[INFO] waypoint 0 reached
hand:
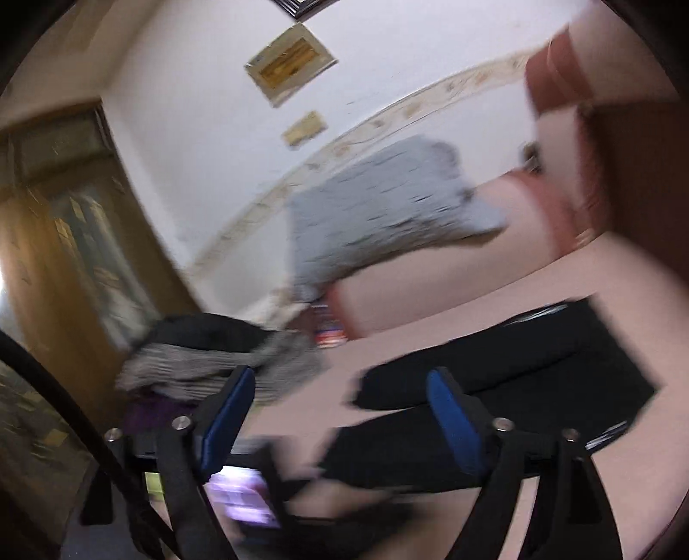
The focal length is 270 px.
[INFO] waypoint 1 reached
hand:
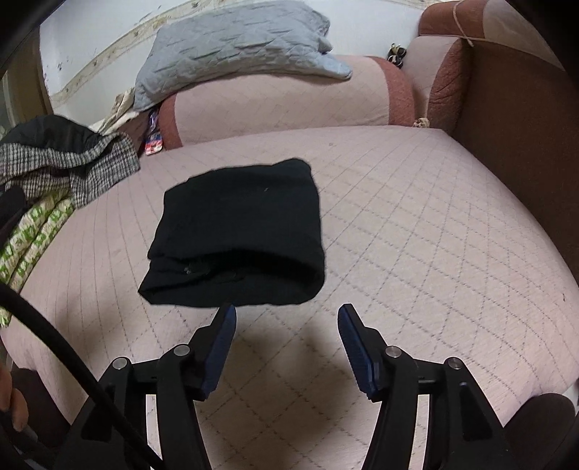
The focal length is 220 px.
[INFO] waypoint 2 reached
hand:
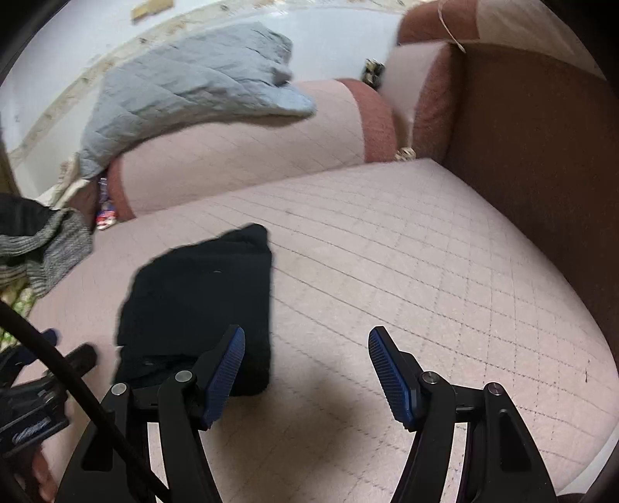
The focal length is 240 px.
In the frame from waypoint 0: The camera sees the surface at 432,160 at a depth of 26.5 inches.
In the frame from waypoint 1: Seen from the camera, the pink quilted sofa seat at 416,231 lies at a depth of 9.0 inches.
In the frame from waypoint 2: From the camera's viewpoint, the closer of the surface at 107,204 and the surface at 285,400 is the surface at 285,400.
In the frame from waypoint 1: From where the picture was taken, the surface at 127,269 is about 9.6 inches away.
